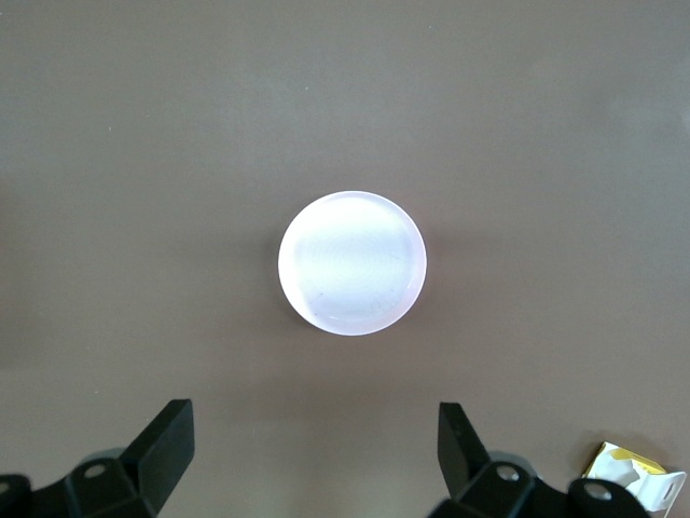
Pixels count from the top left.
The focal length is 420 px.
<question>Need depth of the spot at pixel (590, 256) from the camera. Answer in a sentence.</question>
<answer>The camera's distance to the spot at pixel (590, 256) comes out to 0.548 m.</answer>
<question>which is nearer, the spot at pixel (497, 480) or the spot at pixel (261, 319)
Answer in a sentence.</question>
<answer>In the depth comparison of the spot at pixel (497, 480) and the spot at pixel (261, 319), the closer one is the spot at pixel (497, 480).</answer>
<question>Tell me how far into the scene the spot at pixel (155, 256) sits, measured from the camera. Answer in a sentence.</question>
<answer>The picture puts the spot at pixel (155, 256) at a depth of 0.533 m.</answer>
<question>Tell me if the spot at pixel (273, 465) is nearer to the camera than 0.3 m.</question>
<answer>no</answer>
